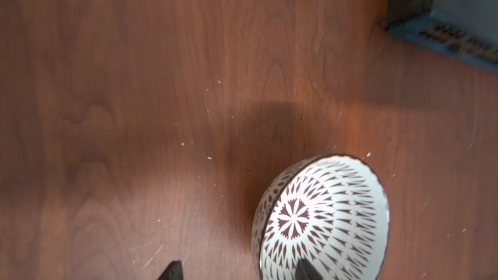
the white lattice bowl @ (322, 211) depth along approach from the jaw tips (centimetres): 8.5
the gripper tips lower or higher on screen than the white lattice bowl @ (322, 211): lower
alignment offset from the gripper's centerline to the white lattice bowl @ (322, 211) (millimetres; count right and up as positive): (+72, -50)
